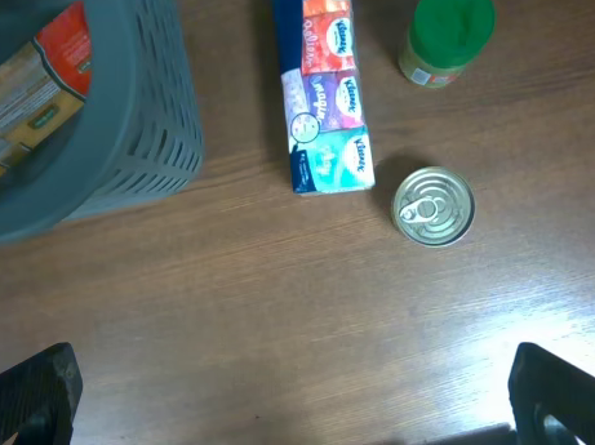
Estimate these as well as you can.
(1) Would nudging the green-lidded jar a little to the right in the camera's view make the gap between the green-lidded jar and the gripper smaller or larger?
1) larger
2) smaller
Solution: 1
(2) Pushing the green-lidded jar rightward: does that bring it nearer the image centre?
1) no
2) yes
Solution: 1
